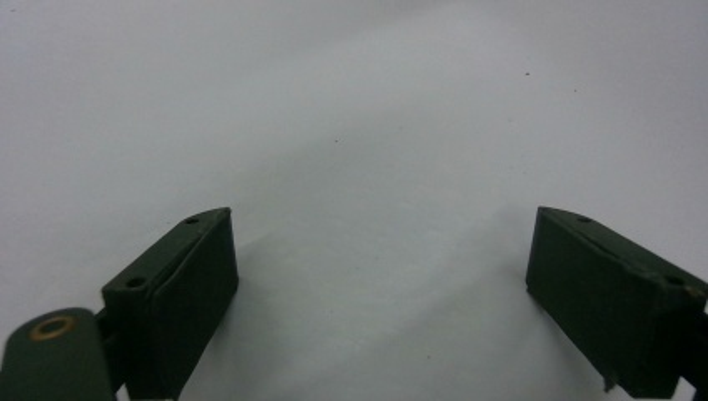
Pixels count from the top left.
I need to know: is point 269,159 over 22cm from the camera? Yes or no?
no
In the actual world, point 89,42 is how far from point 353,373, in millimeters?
Just about 169mm.
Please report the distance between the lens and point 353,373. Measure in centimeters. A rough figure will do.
Roughly 9cm from the viewpoint.
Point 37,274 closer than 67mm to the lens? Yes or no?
no
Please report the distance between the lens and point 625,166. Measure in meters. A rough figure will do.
The camera is 0.12m from point 625,166.
